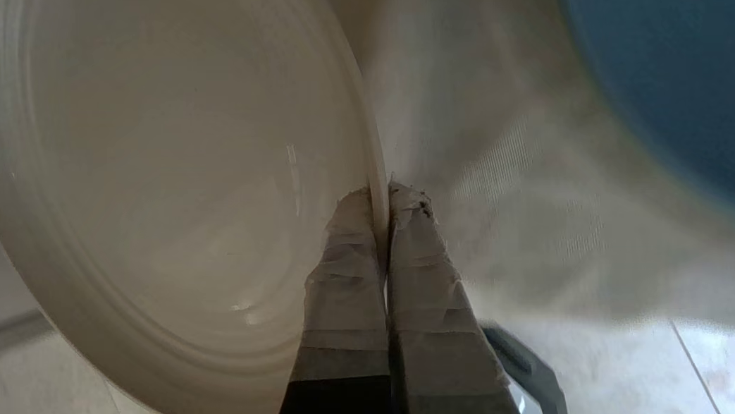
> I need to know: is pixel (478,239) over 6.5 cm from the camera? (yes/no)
Yes.
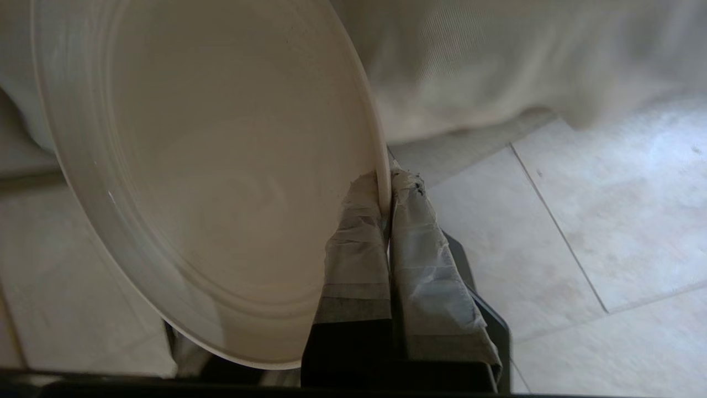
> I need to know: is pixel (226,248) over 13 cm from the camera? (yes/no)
Yes.
